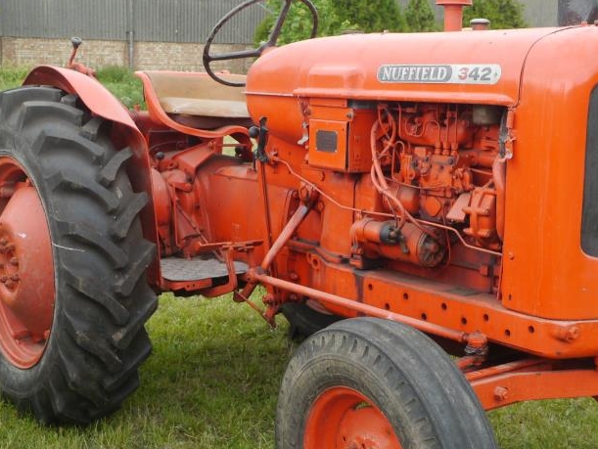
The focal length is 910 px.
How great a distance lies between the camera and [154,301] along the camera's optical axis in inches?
144

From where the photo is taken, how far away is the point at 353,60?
3.33 metres

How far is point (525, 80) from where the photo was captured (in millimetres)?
2683

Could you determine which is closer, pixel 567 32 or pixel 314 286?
pixel 567 32

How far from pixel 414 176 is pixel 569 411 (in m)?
1.63

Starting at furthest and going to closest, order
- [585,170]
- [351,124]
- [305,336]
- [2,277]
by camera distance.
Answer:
1. [305,336]
2. [2,277]
3. [351,124]
4. [585,170]

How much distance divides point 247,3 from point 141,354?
61.6 inches

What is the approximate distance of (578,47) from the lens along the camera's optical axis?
103 inches

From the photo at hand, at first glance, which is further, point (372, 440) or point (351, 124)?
point (351, 124)

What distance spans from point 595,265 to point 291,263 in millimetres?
1476

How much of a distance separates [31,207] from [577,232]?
2241mm

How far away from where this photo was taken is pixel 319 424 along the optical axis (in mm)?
2850

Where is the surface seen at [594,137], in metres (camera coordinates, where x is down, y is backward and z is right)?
(-0.26, -2.64, 0.87)

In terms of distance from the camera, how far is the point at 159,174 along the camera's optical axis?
4.33 metres

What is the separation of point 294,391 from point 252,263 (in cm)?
130

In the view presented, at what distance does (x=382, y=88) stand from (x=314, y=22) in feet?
4.55

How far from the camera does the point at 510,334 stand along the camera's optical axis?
2.82 metres

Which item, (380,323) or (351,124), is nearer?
(380,323)

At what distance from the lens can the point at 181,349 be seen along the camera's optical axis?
16.2 ft

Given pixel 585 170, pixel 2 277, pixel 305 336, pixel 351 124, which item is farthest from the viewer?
pixel 305 336

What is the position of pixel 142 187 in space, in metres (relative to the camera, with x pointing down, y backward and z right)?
(-0.15, -3.84, -0.64)

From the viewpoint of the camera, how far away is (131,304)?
3605mm

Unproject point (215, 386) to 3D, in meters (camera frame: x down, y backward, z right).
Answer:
(0.78, -4.41, -0.40)
